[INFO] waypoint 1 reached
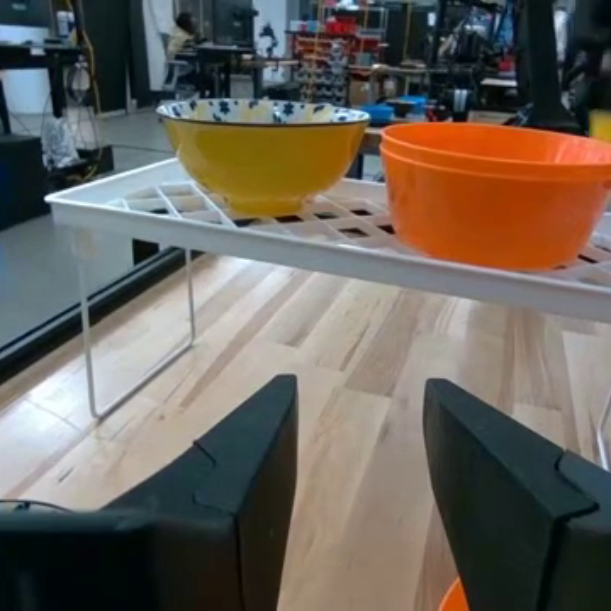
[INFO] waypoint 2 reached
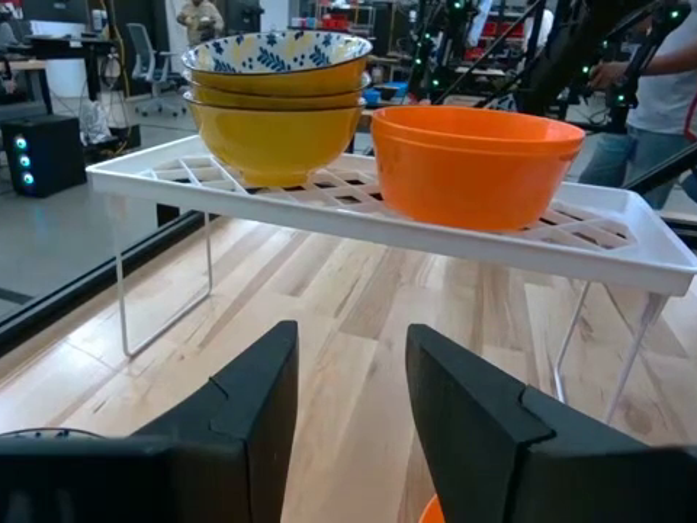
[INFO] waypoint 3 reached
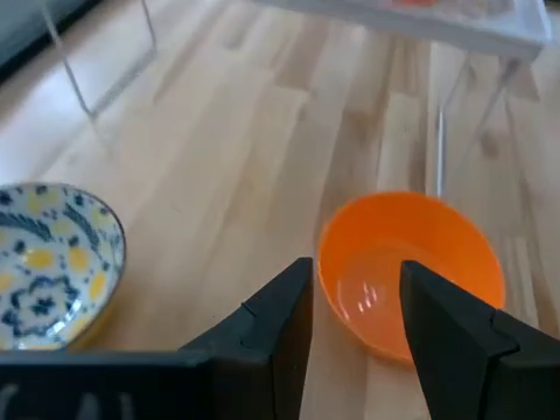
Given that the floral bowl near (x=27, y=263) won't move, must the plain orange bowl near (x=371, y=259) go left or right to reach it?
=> Left.
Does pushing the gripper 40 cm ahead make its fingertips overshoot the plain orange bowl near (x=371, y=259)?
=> Yes.
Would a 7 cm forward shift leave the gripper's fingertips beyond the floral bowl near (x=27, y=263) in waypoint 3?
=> No.
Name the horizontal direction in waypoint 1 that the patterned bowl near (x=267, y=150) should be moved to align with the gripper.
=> Right.
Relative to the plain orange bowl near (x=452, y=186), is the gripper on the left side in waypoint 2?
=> Yes.
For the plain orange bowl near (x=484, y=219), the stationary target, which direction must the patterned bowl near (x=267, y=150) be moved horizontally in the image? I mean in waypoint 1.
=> Right.
